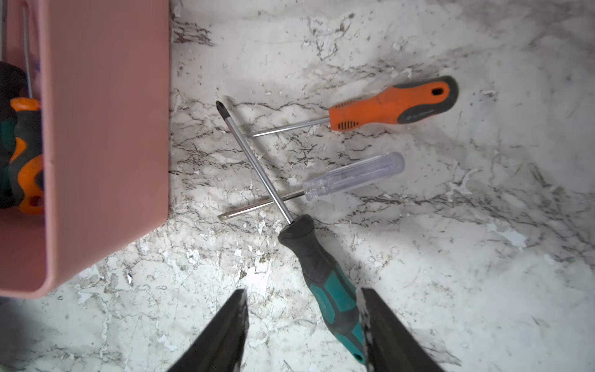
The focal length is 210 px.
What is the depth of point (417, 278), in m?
0.163
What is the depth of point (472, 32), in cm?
15.0
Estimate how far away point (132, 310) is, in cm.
17.7
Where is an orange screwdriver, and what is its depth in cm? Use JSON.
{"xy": [407, 102], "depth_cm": 13.4}
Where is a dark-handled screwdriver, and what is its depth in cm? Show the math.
Position in the image: (331, 288)
Endpoints: (278, 238), (312, 219)
Size in the image = sqrt((312 - 278)^2 + (238 - 219)^2) = 39 px
True size: about 2.8 cm
Depth = focal length * true size / size in the image = 210 * 2.8 / 39 = 15.1 cm
